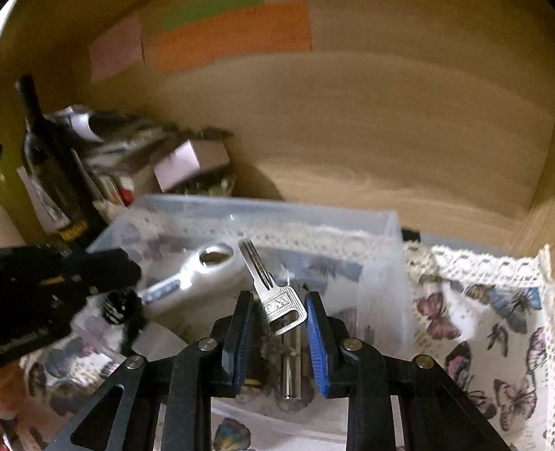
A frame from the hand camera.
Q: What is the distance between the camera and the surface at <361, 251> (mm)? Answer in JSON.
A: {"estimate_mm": 240}
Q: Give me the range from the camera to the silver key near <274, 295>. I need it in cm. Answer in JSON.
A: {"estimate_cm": 11.5}
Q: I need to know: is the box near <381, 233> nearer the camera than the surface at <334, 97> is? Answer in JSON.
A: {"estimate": true}
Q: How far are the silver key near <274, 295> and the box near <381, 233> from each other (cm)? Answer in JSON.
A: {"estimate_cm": 12.2}
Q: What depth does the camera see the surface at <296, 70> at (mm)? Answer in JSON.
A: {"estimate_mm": 223}
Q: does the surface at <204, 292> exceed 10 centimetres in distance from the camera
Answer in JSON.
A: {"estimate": true}
